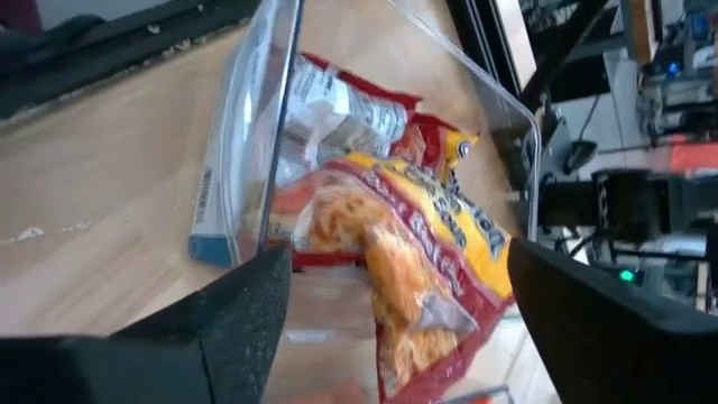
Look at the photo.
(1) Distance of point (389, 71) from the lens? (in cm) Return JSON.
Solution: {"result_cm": 31.4}
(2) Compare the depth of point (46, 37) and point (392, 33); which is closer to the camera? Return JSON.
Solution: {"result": "point (46, 37)"}
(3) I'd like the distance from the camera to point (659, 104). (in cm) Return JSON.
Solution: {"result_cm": 441.1}
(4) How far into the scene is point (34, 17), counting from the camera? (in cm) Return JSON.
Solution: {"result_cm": 14.9}
